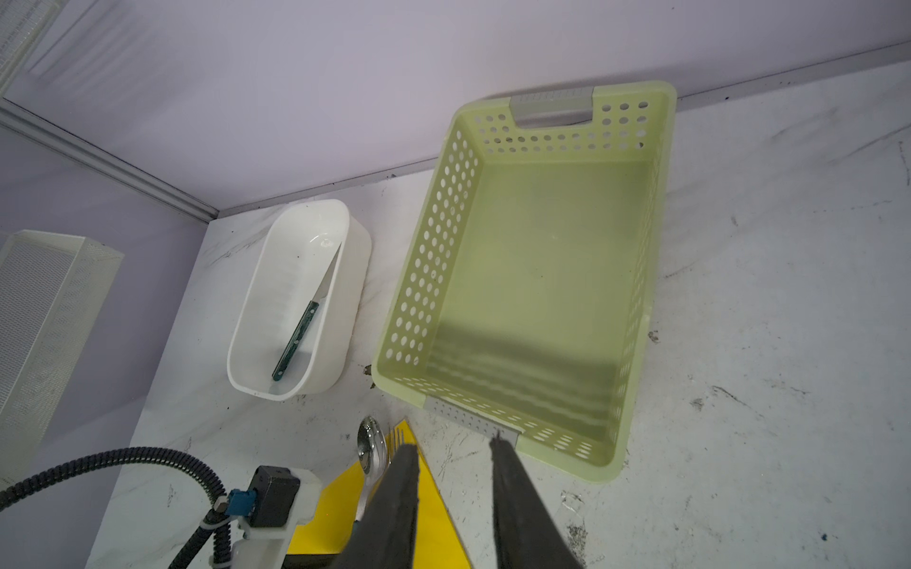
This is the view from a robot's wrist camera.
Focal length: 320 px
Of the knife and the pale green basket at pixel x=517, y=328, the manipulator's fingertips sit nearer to the pale green basket.
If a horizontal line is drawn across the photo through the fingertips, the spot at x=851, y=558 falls below it.
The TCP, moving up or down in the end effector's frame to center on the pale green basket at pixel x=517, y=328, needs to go 10.8 cm down.
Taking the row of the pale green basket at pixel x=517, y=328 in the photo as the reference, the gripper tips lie below it.
